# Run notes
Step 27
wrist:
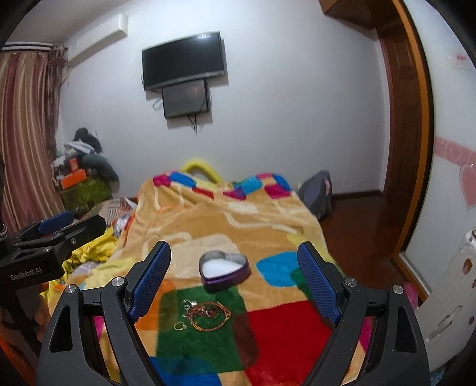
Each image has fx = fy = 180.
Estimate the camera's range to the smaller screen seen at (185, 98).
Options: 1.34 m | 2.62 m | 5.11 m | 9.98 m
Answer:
1.34 m
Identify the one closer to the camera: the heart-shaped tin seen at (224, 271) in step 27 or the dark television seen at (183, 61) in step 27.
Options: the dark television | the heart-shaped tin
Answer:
the heart-shaped tin
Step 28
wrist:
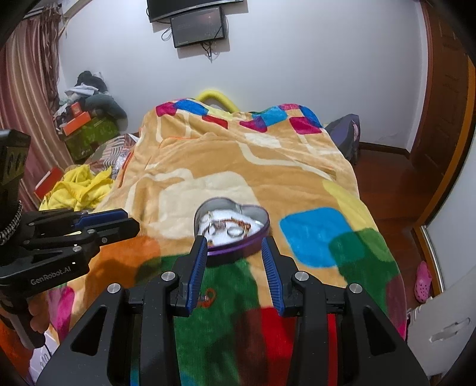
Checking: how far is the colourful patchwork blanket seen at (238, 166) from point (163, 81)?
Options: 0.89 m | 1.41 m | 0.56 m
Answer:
1.41 m
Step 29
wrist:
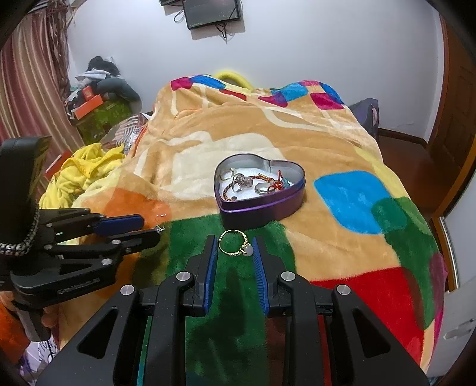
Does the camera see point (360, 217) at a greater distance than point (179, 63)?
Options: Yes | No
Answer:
No
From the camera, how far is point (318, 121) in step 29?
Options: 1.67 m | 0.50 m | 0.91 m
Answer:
0.50 m
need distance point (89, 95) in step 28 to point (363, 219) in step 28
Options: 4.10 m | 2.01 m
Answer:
2.01 m
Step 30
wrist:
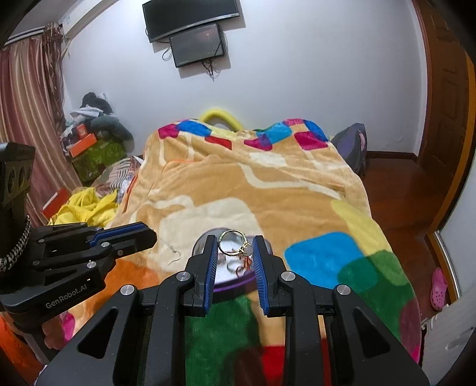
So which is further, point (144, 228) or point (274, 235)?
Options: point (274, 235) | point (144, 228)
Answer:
point (274, 235)
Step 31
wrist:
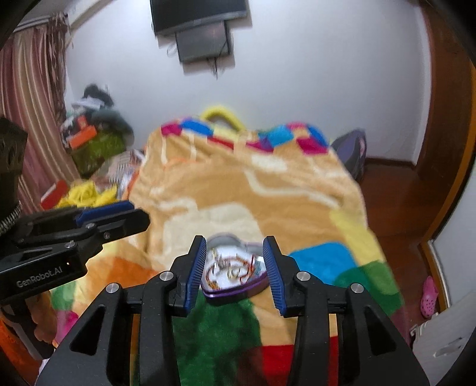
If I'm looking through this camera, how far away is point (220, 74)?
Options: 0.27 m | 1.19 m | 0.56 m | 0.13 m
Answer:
1.19 m
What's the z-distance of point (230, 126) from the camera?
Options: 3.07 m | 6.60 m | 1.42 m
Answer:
1.42 m
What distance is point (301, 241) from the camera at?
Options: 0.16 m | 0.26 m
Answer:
0.26 m
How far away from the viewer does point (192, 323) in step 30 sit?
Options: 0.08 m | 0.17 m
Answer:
0.17 m
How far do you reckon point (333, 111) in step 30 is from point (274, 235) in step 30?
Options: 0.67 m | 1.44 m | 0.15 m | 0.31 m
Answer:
1.44 m
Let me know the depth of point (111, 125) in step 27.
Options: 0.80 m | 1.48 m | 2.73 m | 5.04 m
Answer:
1.48 m
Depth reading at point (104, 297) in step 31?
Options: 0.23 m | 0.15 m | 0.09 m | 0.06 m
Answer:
0.06 m
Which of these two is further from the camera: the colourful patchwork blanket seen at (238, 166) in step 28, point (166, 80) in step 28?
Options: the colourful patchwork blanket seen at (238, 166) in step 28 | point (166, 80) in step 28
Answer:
point (166, 80) in step 28
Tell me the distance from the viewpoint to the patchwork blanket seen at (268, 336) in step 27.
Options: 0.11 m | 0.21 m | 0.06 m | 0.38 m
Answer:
0.21 m
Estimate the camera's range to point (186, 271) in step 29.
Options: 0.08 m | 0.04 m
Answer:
0.08 m
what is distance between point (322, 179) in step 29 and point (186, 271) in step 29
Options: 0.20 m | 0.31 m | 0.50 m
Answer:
0.20 m
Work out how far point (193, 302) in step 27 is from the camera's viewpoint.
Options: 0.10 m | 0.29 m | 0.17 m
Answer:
0.29 m
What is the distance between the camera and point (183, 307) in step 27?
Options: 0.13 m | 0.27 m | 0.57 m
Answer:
0.27 m
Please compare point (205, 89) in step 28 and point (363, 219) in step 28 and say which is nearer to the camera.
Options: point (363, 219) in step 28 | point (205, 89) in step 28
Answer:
point (363, 219) in step 28
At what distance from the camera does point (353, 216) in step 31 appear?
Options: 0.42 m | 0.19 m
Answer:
0.42 m
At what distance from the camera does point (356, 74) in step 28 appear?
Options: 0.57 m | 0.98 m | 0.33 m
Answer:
0.98 m
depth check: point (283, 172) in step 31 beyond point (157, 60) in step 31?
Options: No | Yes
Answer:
No
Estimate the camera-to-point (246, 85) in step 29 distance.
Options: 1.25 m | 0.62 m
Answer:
1.25 m
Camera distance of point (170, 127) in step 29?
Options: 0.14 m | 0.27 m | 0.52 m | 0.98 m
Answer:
0.52 m
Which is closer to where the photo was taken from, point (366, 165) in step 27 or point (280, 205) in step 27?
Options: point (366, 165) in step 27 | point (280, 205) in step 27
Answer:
point (280, 205) in step 27
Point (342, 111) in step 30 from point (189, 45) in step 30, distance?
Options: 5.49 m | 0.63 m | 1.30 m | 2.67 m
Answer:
1.30 m
